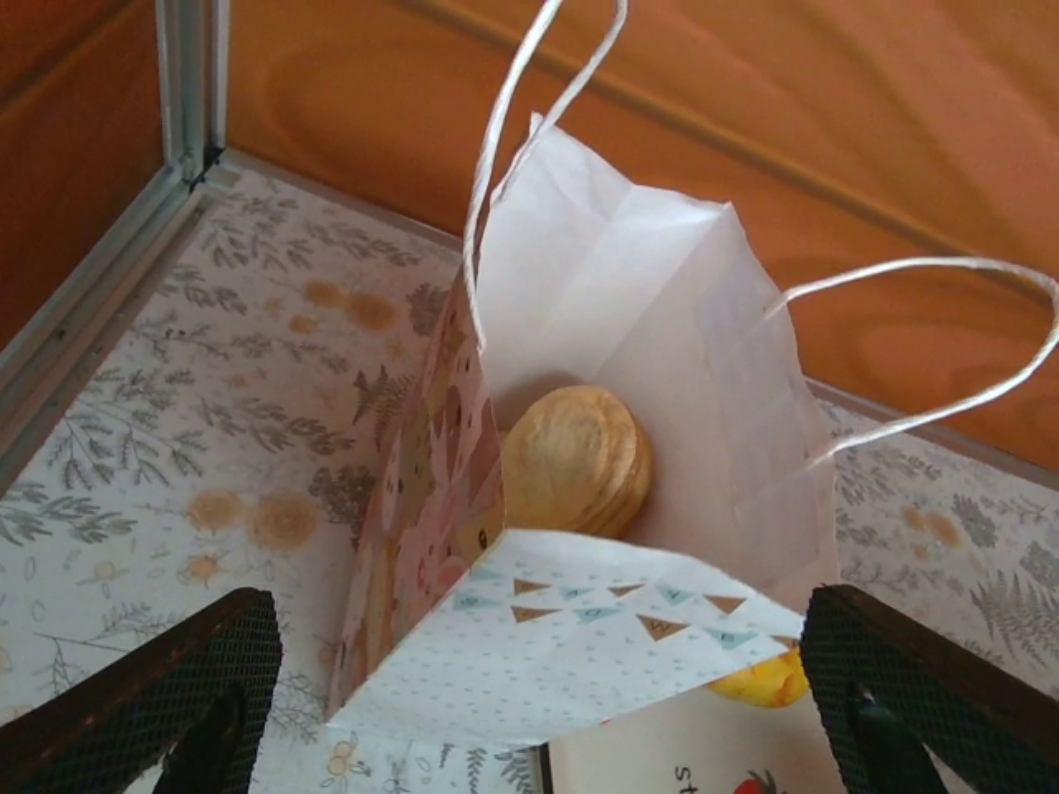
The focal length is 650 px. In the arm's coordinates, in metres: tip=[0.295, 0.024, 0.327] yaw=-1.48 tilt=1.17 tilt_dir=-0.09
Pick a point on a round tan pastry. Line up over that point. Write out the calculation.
Round tan pastry: pixel (571, 463)
Going straight down, the gripper lands: below the image
Error right in the image ≈ 0.087 m
Error up in the image ≈ 0.143 m
Image right, in the arm's axes = (cos(yaw), sin(yaw)) = (cos(-1.48), sin(-1.48)) = (0.091, -0.996)
Image up, in the arm's axes = (-sin(yaw), cos(yaw)) = (0.996, 0.091)
Move = error right × image right + error up × image up = 0.087 × (0.091, -0.996) + 0.143 × (0.996, 0.091) = (0.150, -0.074) m
Target = tip + move = (0.295, 0.024) + (0.150, -0.074) = (0.445, -0.050) m
Length of the move = √(0.150² + (-0.074)²) = 0.167 m
Lined up before moving (within 0.02 m)? 0.167 ≥ 0.02, so no
